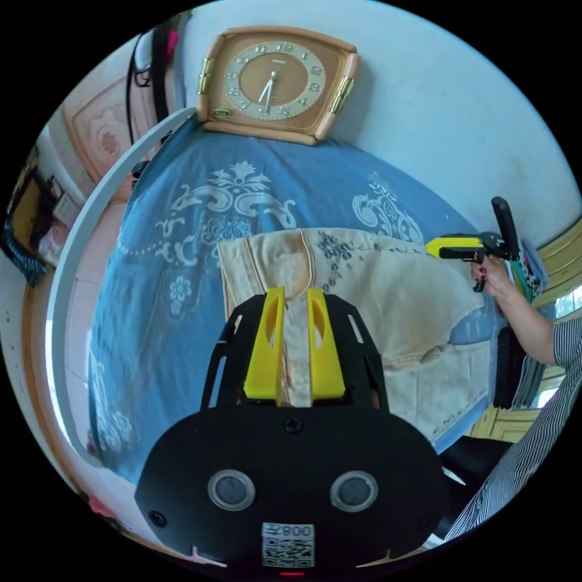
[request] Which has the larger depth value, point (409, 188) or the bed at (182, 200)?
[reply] point (409, 188)
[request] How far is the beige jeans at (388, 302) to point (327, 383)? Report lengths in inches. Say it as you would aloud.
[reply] fifteen inches
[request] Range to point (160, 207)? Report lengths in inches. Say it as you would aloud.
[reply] twelve inches
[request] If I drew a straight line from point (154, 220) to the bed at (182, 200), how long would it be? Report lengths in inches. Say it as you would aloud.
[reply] three inches
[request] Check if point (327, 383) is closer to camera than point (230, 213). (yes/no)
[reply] yes
